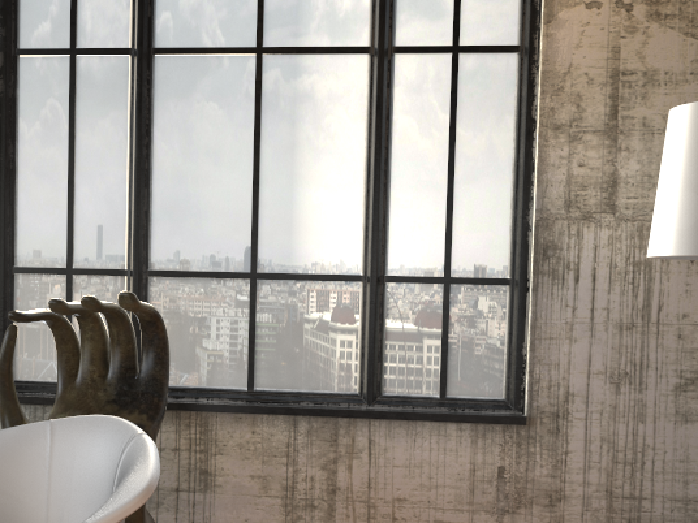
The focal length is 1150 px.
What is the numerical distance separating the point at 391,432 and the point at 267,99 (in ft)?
5.37

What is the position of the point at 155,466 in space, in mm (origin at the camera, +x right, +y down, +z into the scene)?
(-633, 672, 3715)

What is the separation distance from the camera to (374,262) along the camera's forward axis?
17.5 ft

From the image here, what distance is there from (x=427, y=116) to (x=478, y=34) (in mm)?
421

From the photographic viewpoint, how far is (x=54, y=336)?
195 inches

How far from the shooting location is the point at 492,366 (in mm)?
5322

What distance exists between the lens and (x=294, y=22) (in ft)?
17.7

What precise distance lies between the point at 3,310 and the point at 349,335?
5.46 ft

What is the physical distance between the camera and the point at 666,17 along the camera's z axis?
205 inches

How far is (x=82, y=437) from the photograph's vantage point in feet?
13.6

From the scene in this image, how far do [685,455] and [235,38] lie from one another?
2756 millimetres

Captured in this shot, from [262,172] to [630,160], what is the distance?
1.63 meters

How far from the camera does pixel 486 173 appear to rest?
5342 mm

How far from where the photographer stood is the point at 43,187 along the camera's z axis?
5.45 m

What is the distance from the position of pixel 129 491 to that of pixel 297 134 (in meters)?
2.27

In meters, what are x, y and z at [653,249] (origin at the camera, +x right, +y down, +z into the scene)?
(1.15, -0.04, 4.56)

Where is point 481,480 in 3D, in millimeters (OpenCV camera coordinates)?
(592, 986, 5206)

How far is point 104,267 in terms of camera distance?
5.43 meters
